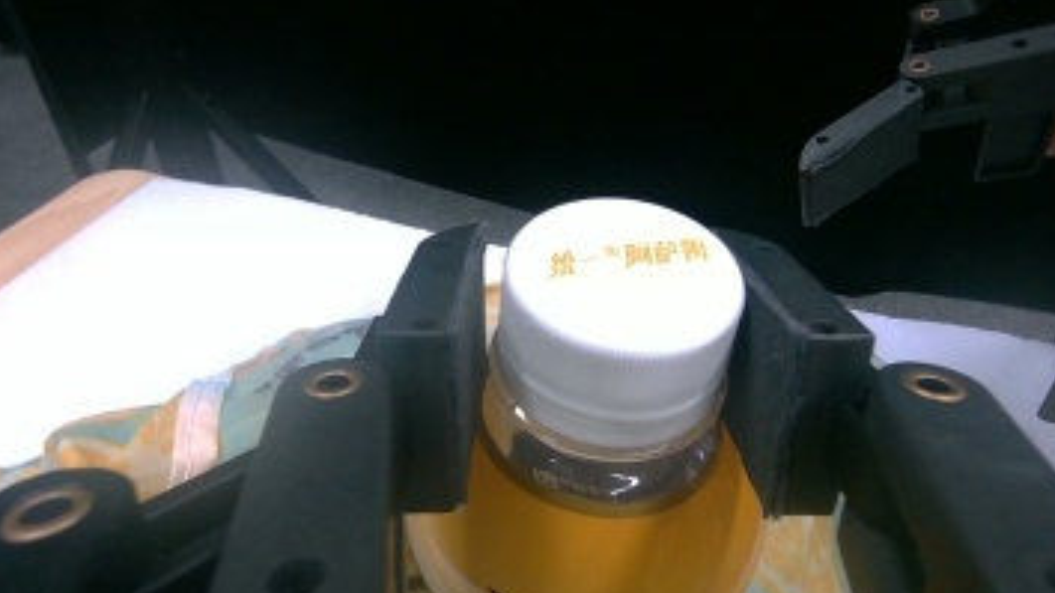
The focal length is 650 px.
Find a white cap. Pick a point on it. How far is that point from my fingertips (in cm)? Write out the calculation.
Where the fingertips would meet: at (580, 273), depth ≈ 10.8 cm
White cap: at (624, 284), depth ≈ 8.1 cm
Ahead = object depth - fingertip depth = 8.1 - 10.8 = -2.7 cm
Right of the fingertips ≈ 0.4 cm
Down from the fingertips ≈ 0.3 cm
Total distance = sqrt(ahead^2 + right^2 + down^2) = sqrt((-2.7)^2 + 0.4^2 + 0.3^2) = 2.7 cm
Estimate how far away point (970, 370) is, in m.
0.305
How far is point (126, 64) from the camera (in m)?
1.148
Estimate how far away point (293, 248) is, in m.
0.340
